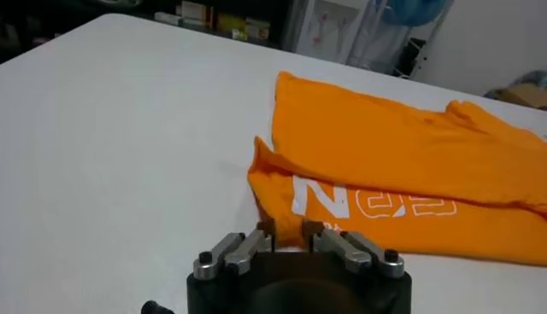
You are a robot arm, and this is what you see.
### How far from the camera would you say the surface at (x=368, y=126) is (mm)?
approximately 394 millimeters

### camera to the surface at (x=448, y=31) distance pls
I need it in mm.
approximately 1788 millimeters

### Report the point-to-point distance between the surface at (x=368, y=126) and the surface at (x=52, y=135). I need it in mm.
approximately 364 millimeters

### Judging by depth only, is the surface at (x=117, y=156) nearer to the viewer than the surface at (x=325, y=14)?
yes

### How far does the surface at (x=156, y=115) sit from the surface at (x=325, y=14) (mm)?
approximately 1342 millimeters

